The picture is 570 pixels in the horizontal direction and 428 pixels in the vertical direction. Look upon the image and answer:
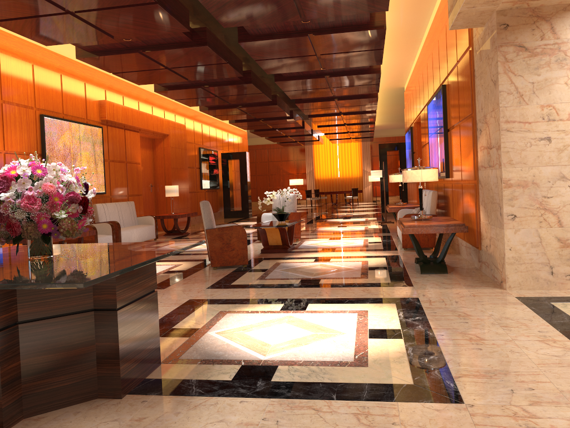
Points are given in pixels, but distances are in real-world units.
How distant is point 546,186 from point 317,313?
2553mm

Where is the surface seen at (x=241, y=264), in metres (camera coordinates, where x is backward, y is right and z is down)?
(-6.93, -0.61, 0.99)

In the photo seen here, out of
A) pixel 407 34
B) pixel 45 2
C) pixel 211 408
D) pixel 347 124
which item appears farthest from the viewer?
pixel 347 124

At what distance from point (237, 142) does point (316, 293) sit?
17406 mm

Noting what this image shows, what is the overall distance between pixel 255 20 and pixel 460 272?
160 inches

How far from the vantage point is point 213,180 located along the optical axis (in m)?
18.1

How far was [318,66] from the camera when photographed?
29.5 ft

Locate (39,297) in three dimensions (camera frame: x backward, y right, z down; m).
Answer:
(-2.56, -1.27, 0.54)

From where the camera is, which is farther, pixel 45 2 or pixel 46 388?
pixel 45 2

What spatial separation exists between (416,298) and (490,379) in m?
1.95

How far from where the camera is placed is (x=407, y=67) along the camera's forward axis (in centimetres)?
1338

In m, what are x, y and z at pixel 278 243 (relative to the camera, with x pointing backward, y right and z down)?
(-8.43, -0.12, 0.85)

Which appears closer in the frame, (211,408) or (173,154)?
(211,408)

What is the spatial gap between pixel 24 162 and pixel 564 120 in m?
4.61

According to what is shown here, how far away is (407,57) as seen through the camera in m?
12.3

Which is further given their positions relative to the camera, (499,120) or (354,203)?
(354,203)

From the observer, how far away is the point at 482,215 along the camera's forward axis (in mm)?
5720

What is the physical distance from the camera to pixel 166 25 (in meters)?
6.42

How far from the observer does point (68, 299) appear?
264cm

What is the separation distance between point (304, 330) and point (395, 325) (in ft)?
2.33

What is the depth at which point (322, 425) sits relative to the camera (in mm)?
2300

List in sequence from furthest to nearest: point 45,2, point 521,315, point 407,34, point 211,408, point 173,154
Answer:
1. point 173,154
2. point 407,34
3. point 45,2
4. point 521,315
5. point 211,408

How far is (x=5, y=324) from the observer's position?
2.41 meters
